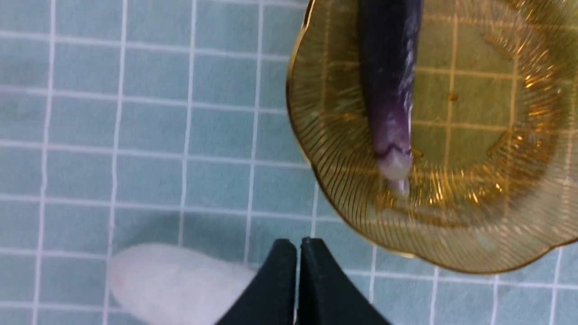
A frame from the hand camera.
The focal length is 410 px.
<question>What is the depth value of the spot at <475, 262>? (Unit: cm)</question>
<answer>28.1cm</answer>
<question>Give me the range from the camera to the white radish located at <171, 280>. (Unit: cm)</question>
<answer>25.3cm</answer>
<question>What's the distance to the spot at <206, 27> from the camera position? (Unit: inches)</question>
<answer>11.5in</answer>
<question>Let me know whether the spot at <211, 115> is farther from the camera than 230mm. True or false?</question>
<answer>true</answer>
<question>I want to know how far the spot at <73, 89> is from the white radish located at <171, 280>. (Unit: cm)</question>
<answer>15.1cm</answer>
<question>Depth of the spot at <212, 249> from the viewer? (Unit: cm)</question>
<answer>29.5cm</answer>
